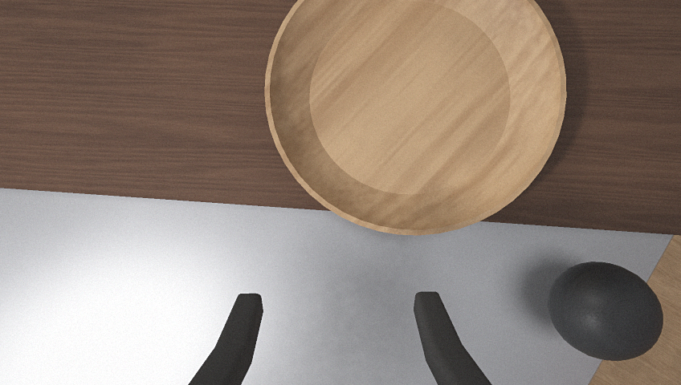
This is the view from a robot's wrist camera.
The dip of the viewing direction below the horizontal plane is 84°.
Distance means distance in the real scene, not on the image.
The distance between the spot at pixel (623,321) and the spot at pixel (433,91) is 13.2 centimetres.
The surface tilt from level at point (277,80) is 45°.
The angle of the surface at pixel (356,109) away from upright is 90°.
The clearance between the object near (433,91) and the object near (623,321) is 4.1 centimetres.
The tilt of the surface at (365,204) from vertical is 55°.
